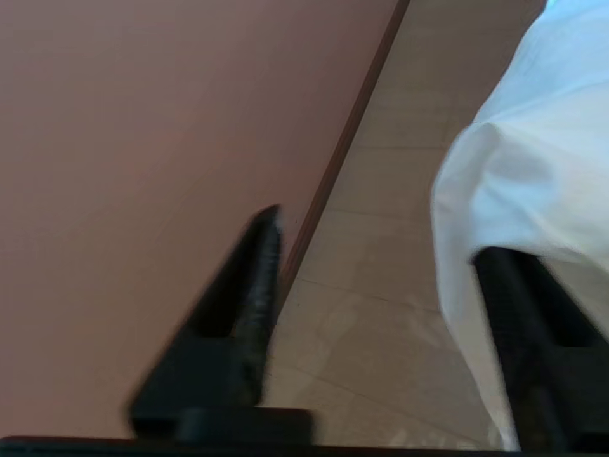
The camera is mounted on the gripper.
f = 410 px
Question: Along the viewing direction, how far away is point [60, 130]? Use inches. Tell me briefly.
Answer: It's about 24.0 inches away.

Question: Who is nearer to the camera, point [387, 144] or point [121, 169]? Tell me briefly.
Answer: Point [121, 169] is in front.

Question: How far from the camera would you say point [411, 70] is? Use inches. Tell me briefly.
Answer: Point [411, 70] sits about 44.5 inches away.

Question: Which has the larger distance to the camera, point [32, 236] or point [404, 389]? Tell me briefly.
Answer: Point [404, 389], it's more distant.

